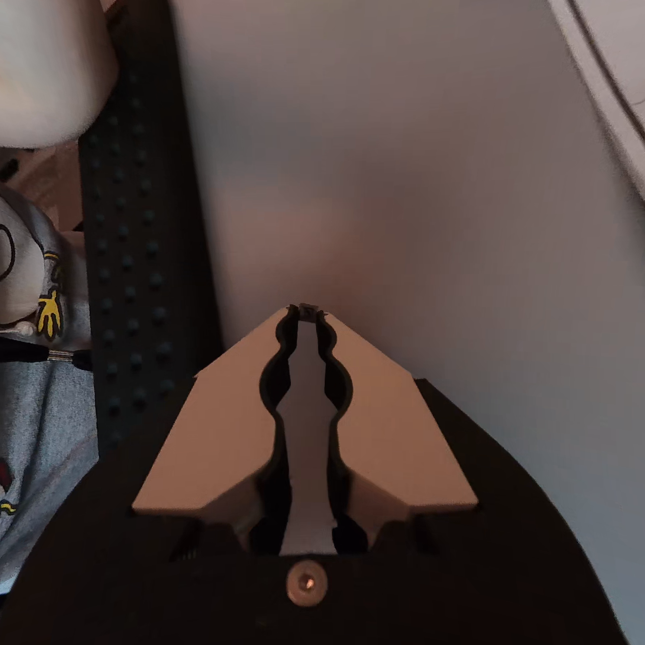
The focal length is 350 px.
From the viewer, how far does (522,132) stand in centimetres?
14.8

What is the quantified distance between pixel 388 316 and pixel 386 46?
137 millimetres

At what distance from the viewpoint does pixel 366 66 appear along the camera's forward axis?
0.612ft

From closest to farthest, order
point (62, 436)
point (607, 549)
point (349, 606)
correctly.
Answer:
point (349, 606) < point (607, 549) < point (62, 436)

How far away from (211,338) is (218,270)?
44 mm

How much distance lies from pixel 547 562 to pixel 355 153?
0.18 meters

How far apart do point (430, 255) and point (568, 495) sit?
0.342ft

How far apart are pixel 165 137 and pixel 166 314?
0.12m

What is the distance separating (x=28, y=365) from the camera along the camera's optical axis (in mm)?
236

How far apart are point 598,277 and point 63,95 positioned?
30.9 centimetres

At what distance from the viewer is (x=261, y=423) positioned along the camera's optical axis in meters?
0.08

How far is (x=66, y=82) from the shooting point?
0.22 metres

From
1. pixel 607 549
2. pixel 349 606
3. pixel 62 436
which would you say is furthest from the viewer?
pixel 62 436

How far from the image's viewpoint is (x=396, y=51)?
0.18 m

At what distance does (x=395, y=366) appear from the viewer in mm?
99

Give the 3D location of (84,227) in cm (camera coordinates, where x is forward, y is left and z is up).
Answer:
(24.8, 17.0, 6.7)

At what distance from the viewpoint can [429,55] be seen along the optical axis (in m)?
0.17

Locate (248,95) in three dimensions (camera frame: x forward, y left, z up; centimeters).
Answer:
(22.3, 4.6, 13.9)

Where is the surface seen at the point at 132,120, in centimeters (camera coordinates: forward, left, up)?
(23.9, 12.8, 13.5)

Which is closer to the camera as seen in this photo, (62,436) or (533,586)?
(533,586)

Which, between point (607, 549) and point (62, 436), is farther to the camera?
point (62, 436)

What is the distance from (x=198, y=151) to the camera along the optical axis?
23.7 cm
